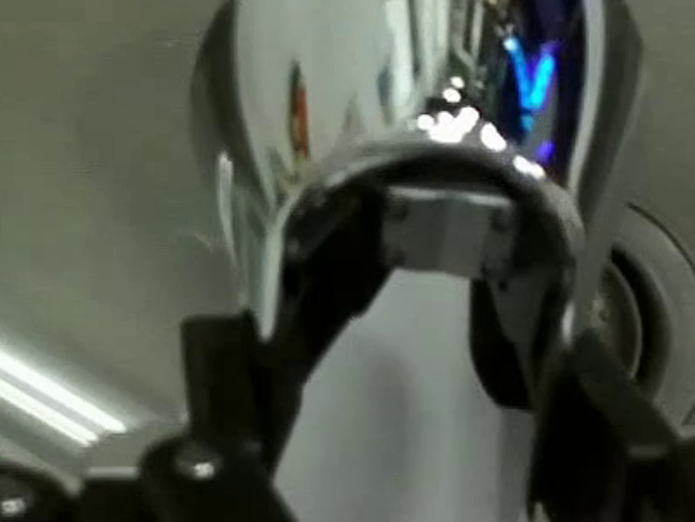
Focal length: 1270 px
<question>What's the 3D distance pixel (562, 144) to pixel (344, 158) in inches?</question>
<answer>1.0</answer>
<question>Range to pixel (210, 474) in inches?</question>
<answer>4.9</answer>
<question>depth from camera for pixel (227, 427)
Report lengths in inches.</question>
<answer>5.3</answer>
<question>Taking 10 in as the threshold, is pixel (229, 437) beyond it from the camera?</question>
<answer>No</answer>
